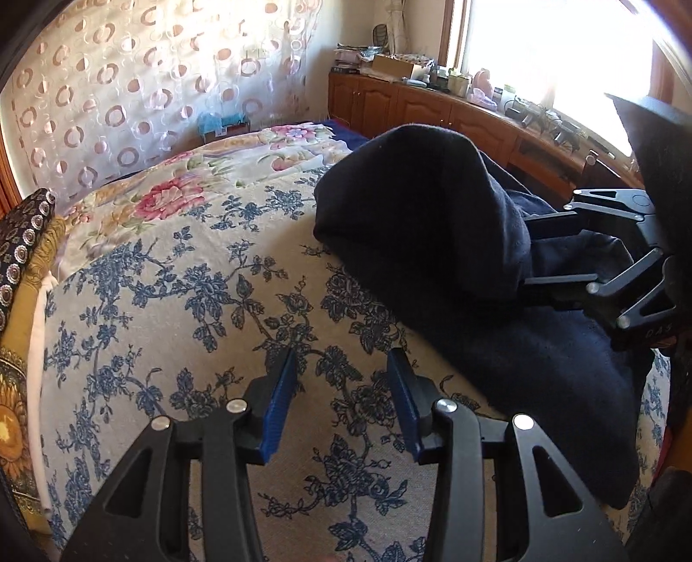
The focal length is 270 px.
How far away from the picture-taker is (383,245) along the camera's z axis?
157 mm

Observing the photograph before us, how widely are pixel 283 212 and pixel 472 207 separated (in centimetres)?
14.4

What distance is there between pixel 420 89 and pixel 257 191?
4.794ft

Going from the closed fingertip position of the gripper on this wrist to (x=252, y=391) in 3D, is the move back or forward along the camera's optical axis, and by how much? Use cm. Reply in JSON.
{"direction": "back", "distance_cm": 4.7}

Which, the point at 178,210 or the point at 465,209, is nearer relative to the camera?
the point at 465,209

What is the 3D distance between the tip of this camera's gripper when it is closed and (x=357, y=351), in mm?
8

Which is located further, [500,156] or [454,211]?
[500,156]

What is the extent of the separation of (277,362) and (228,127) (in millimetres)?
1761

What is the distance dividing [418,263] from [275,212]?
0.398 ft

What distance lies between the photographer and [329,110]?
1.834 metres

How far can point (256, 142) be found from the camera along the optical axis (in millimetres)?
973

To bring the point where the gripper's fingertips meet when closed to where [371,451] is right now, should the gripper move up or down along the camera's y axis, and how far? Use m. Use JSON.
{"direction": "down", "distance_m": 0.038}

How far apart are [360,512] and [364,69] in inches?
79.77

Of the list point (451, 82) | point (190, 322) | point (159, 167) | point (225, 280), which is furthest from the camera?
point (451, 82)

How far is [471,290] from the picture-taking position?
13.2cm

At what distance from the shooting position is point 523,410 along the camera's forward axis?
0.102 metres

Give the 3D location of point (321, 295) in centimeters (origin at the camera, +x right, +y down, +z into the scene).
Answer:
(-1.3, 0.5, 15.4)

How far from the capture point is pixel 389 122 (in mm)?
1450

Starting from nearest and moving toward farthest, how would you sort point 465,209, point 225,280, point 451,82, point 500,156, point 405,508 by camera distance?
point 405,508 → point 465,209 → point 225,280 → point 500,156 → point 451,82

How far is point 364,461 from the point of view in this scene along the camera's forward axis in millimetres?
98

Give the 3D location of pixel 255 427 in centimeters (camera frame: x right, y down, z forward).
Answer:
(-2.6, 4.2, 6.8)

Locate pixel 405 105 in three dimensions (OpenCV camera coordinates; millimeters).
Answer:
(368, -1081, 1278)

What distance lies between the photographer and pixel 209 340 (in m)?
0.130

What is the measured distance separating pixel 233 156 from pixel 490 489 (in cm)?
112.5

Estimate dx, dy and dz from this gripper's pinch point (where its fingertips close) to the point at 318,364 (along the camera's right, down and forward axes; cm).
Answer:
(-1.2, 0.3, -0.4)

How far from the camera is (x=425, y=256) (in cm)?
14.7

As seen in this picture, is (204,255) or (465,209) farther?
(204,255)
